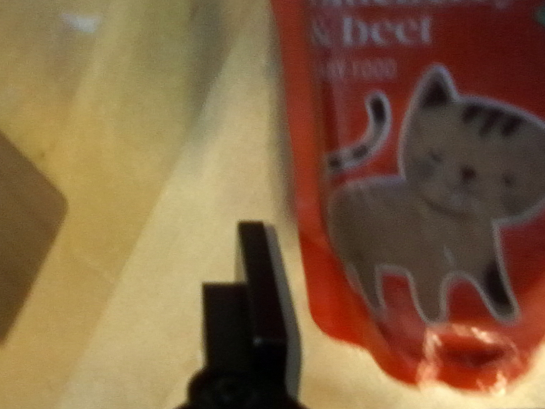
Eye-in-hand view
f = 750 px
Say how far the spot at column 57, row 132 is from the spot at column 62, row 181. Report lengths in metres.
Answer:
0.013
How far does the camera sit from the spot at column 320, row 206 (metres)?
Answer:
0.162
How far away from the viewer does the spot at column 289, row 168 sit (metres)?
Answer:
0.182
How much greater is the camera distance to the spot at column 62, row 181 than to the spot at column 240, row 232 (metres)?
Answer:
0.045
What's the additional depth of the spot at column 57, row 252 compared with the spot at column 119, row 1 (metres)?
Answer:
0.031
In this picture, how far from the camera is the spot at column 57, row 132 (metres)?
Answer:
0.178
